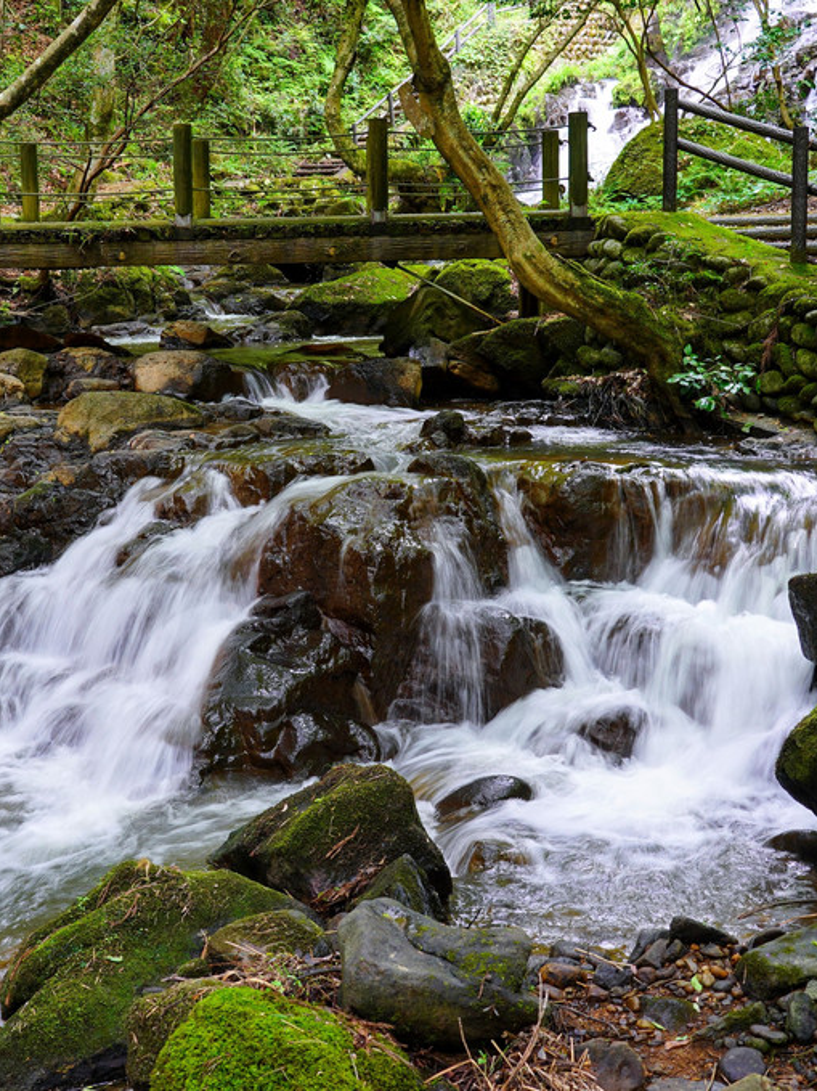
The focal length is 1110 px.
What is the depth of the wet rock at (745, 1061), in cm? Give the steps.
Edges: (718, 1067), (766, 1067)
True size ≈ 13.0 cm
Size in pixels = 766 − 718 = 48 px
Depth = focal length × true size / size in pixels = 1110 × 13.0 / 48 = 300.6 cm
